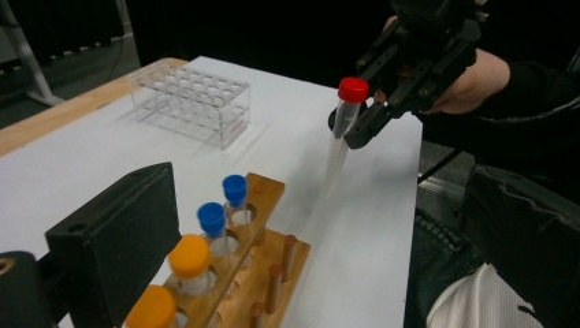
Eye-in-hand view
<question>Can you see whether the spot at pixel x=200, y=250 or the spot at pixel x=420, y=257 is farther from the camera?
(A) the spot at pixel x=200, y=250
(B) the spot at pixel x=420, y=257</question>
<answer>B</answer>
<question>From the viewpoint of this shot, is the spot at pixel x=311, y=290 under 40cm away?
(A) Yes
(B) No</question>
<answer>A</answer>
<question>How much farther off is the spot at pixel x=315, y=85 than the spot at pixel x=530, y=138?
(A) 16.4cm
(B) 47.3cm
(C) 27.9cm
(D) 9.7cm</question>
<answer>C</answer>
